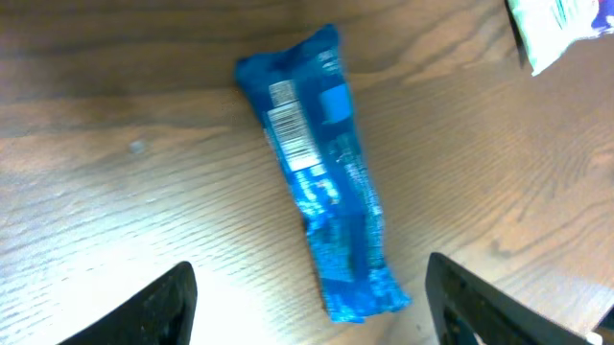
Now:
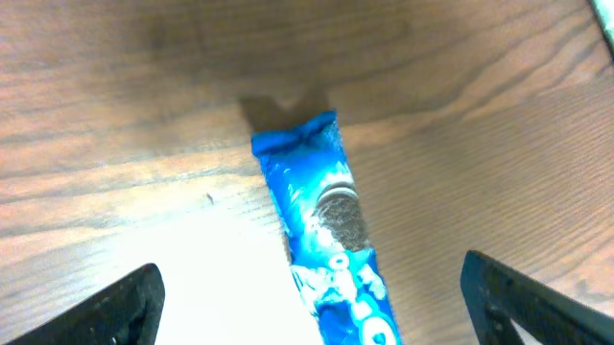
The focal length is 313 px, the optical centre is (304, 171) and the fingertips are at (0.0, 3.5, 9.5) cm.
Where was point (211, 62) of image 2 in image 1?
out of view
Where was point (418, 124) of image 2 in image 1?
[364, 84]
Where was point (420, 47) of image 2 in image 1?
[365, 5]
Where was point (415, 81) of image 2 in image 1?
[361, 40]
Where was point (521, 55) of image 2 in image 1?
[449, 28]
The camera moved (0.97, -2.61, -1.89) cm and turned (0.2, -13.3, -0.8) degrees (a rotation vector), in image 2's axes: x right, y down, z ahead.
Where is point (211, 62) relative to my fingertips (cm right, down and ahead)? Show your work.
Match in image 1: out of view, so can't triangulate
Depth ~ 18.2 cm
Right of the camera = (x - centre x) * depth / focal length = (211 - 304) * 18.2 / 313 = -5.4 cm
Down from the camera = (y - centre y) * depth / focal length = (62 - 171) * 18.2 / 313 = -6.3 cm
From the fingertips = (right, down, depth) - fingertips = (-5.4, -6.3, 18.2) - (0.0, 3.5, 9.5) = (-5.4, -9.8, 8.7) cm
Is that point where the fingertips would close? no
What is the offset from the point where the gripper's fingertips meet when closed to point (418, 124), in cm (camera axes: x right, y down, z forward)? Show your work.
Match in image 1: (364, 84)
Lens distortion: small
Corrected for the turn = (364, 84) rotated by (-0.2, 13.3, 0.8) degrees = (446, 80)
Shift in y = 80 - 124 = -44 px
Pixels from centre = 80 - 171 = -91 px
Depth = (focal length * move down - pixels from centre * move ahead) / shift = (313 * (-2.61) - (-91) * (-1.89)) / (-44) = (-816.93 - 171.99) / (-44) = -988.92 / (-44) = 22.5 cm
Right of the camera = (x - centre x) * depth / focal length = (418 - 304) * 22.5 / 313 = 8.2 cm
Down from the camera = (y - centre y) * depth / focal length = (124 - 171) * 22.5 / 313 = -3.4 cm
From the fingertips = (right, down, depth) - fingertips = (8.2, -3.4, 22.5) - (0.0, 3.5, 9.5) = (8.2, -6.9, 13.0) cm
Is that point where the fingertips would close? no
